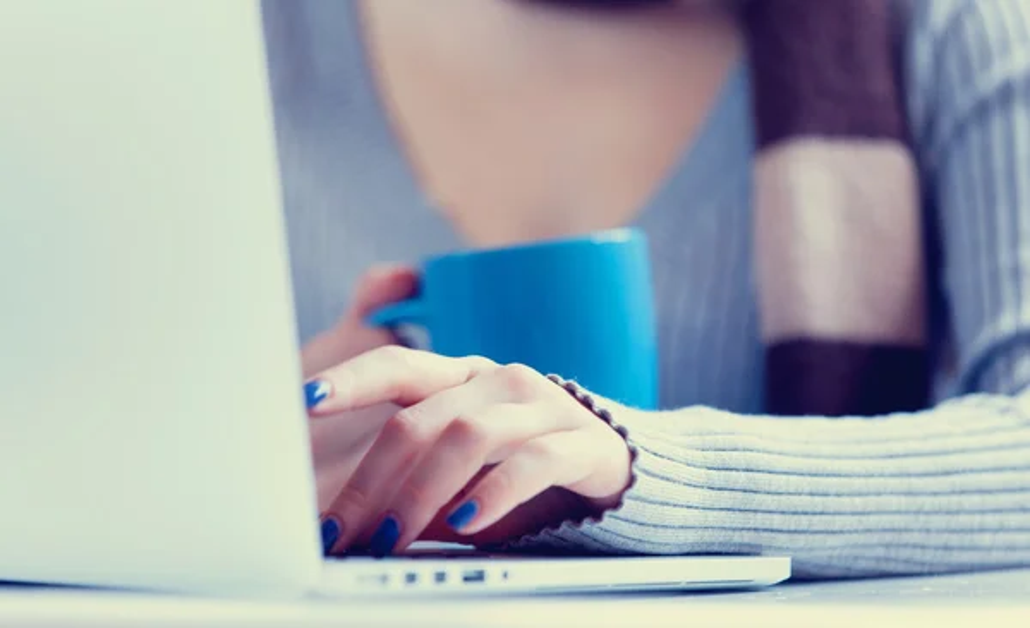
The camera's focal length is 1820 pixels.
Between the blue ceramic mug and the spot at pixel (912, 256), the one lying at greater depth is the spot at pixel (912, 256).
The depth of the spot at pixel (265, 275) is 0.46 m.
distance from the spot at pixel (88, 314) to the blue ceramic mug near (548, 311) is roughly 0.27 m
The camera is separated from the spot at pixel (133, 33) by 0.47 m.
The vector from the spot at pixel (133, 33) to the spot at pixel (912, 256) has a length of 0.65 m.
